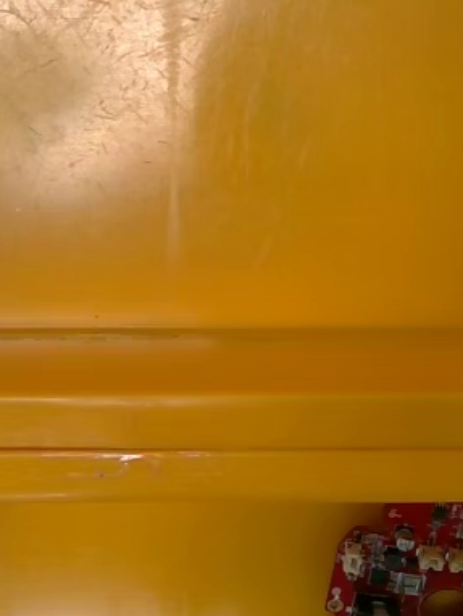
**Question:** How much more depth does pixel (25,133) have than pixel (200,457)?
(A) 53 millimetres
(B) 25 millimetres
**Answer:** A

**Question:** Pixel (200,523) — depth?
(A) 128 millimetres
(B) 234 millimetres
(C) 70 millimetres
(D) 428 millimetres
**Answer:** B

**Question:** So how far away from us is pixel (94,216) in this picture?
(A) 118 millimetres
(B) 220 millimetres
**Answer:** B

